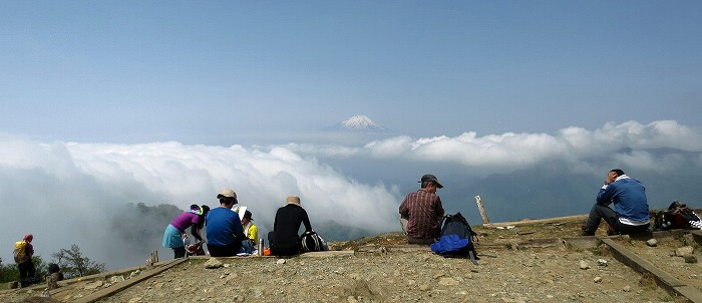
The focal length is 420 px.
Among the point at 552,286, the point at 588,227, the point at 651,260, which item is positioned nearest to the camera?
the point at 552,286

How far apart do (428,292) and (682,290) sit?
402cm

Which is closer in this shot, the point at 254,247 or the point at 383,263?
the point at 383,263

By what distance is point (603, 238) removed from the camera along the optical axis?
1050 cm

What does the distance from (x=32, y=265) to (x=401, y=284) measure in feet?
48.2

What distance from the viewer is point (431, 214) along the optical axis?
423 inches

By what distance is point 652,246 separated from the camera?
10.5 metres

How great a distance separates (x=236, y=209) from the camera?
1362 cm

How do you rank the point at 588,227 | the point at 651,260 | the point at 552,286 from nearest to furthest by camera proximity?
the point at 552,286 → the point at 651,260 → the point at 588,227

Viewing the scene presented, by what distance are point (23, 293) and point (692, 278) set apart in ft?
48.8

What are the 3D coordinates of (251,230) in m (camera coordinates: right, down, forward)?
(-3.07, 2.42, 13.06)

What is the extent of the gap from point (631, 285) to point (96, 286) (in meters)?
11.2

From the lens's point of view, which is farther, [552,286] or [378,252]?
[378,252]

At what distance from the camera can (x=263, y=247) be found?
11.3 m

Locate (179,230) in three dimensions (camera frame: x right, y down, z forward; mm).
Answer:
(-5067, 2319, 12516)

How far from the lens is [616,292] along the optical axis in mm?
7527

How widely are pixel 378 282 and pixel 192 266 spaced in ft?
15.9

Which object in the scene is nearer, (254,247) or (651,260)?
(651,260)

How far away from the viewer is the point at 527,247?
10734mm

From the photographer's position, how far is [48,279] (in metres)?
10.4

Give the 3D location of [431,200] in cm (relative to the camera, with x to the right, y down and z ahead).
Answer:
(201, 121, 1059)

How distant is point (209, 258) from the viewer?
420 inches

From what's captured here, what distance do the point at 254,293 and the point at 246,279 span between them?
0.96m
